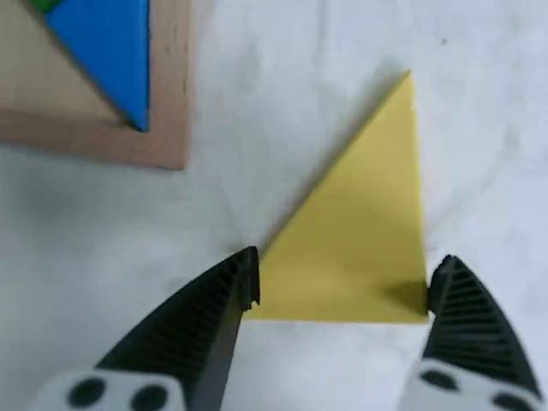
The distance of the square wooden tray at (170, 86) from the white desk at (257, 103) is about 2.3 centimeters.
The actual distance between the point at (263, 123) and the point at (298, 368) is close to 9.2 centimeters.
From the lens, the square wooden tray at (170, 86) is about 9.7 centimeters away.
